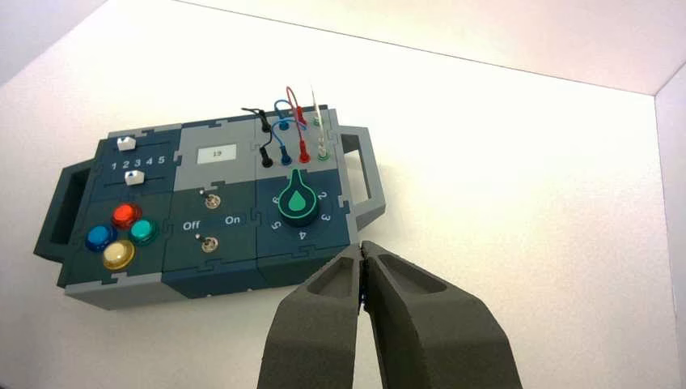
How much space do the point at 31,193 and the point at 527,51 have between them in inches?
30.88

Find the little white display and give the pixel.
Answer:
(216, 153)

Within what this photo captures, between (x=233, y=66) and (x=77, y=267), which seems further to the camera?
(x=233, y=66)

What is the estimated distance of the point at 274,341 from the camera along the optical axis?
70 millimetres

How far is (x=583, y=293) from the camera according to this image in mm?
407

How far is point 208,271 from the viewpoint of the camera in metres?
0.36

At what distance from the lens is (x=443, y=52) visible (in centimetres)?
60.1

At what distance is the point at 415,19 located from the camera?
565 millimetres

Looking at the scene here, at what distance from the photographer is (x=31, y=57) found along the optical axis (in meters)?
0.62

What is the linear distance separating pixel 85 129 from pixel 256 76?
0.28m

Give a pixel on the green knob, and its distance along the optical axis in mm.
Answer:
(298, 205), 367 mm

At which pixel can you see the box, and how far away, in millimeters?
(122, 296), 375 millimeters

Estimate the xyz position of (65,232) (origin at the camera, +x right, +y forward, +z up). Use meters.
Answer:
(-0.318, 0.397, -0.042)

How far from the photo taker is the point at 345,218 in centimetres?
38.2

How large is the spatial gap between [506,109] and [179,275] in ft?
1.73

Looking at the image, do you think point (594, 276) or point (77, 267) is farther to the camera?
point (594, 276)

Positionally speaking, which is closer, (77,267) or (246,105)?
(77,267)

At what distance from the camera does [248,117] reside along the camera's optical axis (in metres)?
0.47

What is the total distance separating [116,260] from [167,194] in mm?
91

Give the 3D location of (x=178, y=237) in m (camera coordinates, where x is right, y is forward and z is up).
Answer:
(-0.176, 0.378, -0.046)
